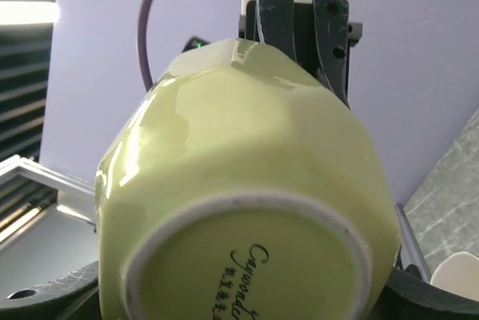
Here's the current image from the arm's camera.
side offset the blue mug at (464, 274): right 22.7 cm
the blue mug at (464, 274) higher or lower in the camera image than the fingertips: lower
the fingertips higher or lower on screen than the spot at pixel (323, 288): higher
